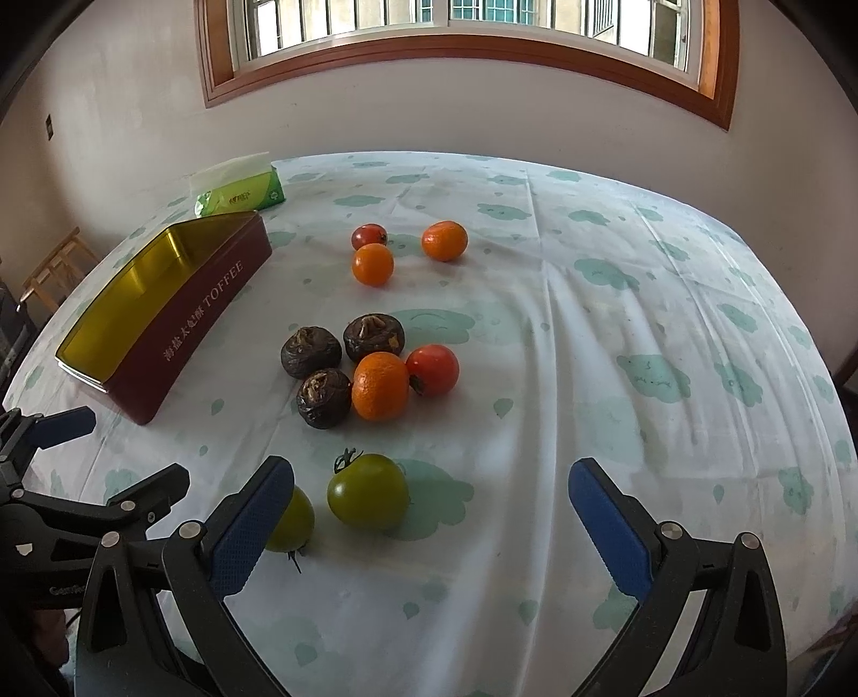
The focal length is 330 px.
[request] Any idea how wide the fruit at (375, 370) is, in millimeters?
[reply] Around 29 millimeters.
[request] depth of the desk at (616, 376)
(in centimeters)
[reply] Around 20.3 centimeters.
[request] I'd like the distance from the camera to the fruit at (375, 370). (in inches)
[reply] Around 6.5 inches.
